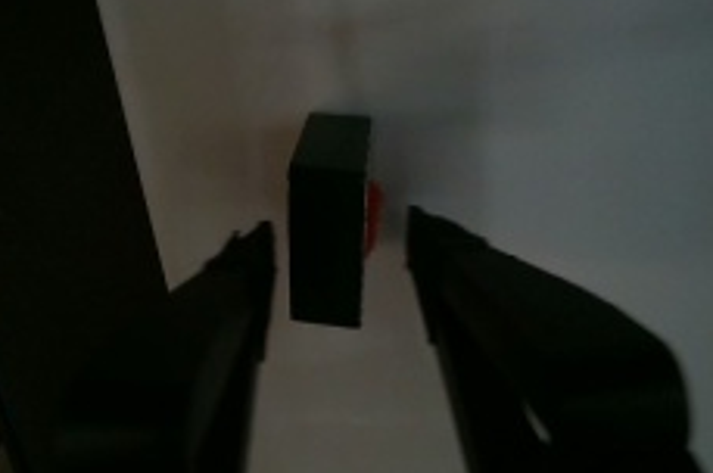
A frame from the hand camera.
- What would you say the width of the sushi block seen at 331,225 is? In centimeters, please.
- Approximately 2.1cm.
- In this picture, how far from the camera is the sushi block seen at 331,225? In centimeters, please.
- The sushi block seen at 331,225 sits about 14.2cm away.
